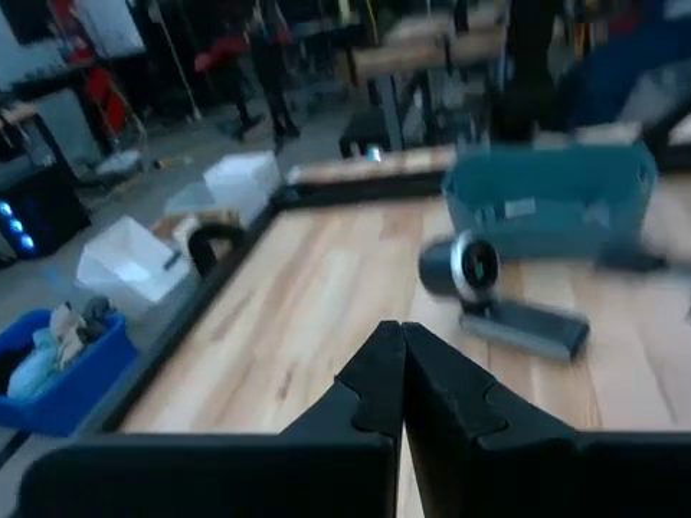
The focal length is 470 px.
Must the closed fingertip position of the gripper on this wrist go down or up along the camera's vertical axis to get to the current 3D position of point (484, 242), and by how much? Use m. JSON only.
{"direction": "up", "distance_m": 0.035}

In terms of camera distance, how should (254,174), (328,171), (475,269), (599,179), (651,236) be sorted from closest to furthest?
(475,269)
(651,236)
(599,179)
(328,171)
(254,174)

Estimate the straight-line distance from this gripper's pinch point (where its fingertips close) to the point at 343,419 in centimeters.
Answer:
4.9

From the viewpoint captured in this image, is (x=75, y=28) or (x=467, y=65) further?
(x=75, y=28)

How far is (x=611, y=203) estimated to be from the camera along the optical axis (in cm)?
53.4

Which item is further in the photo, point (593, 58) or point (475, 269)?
point (593, 58)

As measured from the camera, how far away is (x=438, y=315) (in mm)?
454

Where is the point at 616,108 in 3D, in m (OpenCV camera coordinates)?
(1.183, -0.657, 1.989)

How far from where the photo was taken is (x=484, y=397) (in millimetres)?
68

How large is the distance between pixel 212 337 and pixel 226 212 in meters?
2.14

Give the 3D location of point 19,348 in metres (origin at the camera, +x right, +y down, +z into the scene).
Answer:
(-1.420, 0.392, 2.052)

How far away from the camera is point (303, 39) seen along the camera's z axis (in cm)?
441.4

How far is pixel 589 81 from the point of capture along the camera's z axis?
2.06m

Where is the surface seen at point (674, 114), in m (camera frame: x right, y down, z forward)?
(0.392, -0.173, 0.540)

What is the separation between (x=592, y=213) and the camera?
0.53 meters

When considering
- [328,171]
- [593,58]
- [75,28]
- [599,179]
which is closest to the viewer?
[599,179]

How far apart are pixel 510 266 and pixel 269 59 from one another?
3.85 m

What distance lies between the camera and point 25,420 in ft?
5.53

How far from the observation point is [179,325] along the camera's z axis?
526 millimetres

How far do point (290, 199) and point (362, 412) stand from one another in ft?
2.32

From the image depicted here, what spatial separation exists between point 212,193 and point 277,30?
6.709 feet

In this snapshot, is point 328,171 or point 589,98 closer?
point 328,171

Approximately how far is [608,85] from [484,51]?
664 millimetres

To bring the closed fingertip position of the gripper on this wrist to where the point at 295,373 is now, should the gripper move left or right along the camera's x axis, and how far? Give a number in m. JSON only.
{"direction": "left", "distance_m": 0.060}

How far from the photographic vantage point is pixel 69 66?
3.90m

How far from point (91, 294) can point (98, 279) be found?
10.9 centimetres

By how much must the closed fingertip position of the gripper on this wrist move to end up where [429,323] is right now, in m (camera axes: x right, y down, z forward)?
(0.068, 0.042, 0.340)
